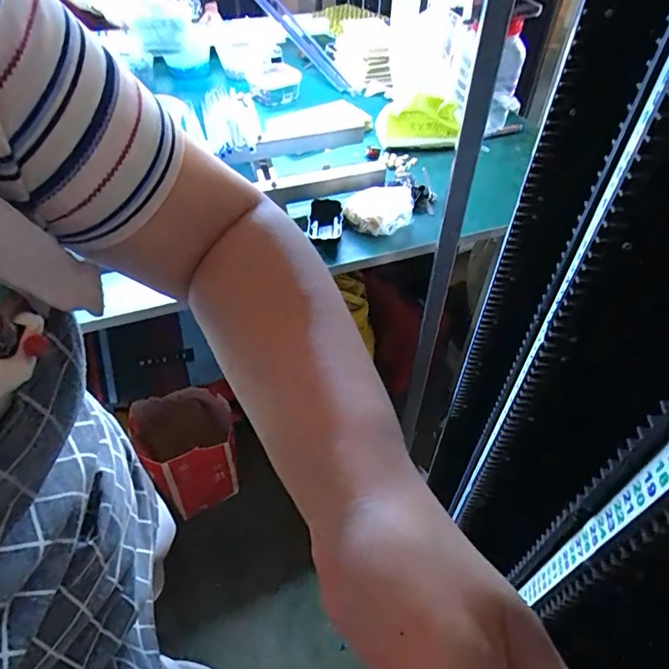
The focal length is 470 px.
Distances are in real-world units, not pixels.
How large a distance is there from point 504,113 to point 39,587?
1.114 meters

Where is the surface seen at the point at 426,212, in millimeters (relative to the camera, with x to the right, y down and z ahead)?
(164, -216, 839)

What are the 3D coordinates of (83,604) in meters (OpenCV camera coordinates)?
(-0.203, 0.219, 0.382)

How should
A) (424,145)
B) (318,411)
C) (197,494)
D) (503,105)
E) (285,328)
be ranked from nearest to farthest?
(318,411), (285,328), (424,145), (503,105), (197,494)

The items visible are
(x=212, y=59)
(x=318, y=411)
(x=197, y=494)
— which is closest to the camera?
(x=318, y=411)

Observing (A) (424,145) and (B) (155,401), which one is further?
(B) (155,401)

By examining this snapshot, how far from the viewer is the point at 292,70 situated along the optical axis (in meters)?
1.146

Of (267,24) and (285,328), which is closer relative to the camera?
(285,328)

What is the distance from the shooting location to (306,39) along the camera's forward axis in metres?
1.281

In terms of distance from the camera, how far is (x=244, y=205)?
0.880ft

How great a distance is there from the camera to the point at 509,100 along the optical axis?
1070mm

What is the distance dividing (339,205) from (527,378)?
0.517m

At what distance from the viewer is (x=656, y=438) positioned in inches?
7.90

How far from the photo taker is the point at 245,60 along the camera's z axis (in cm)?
135.4

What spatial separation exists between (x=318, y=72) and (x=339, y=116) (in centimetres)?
19.6

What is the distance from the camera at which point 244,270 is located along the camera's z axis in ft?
0.879

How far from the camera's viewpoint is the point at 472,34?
93.1 cm

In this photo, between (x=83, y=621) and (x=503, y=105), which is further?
(x=503, y=105)

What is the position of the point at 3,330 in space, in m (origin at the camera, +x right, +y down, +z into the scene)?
(-0.134, -0.002, 0.192)

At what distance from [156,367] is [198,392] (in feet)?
0.409

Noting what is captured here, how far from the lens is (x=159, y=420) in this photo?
116.0 cm

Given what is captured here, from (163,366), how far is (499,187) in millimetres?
892

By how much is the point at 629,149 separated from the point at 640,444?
150mm
